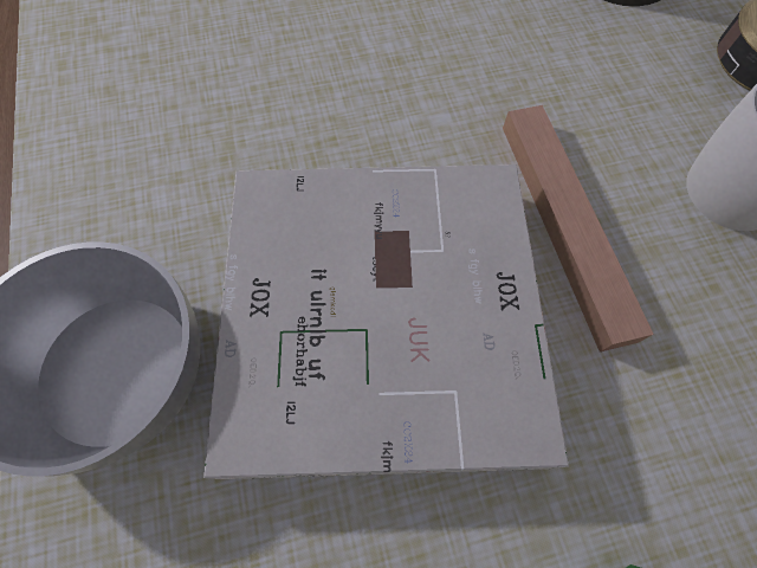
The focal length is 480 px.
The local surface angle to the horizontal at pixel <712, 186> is 83°.
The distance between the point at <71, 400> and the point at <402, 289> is 8 inches.
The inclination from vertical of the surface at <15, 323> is 15°.
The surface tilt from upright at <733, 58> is 0°.
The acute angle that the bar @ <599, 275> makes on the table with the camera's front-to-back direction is 14°.
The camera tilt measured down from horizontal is 67°.
